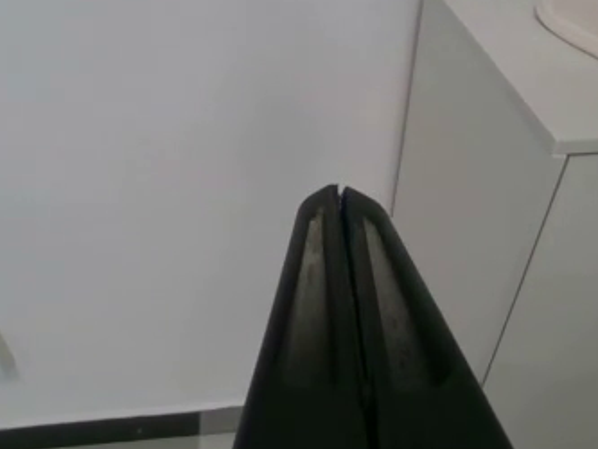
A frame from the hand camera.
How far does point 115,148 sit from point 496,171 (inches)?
About 14.7in
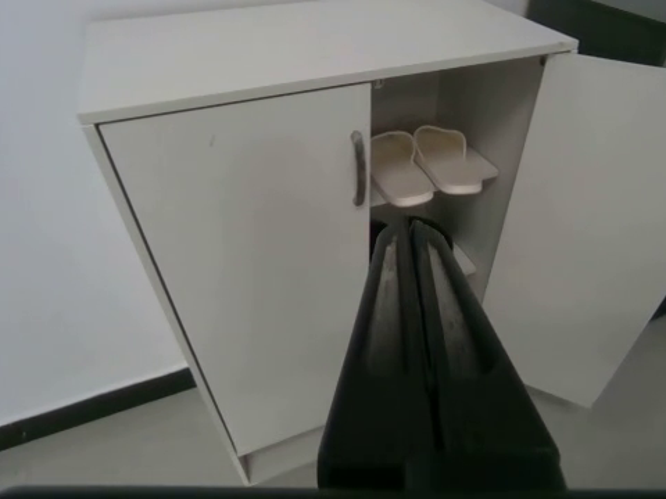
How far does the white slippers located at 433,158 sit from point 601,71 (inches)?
About 9.1in
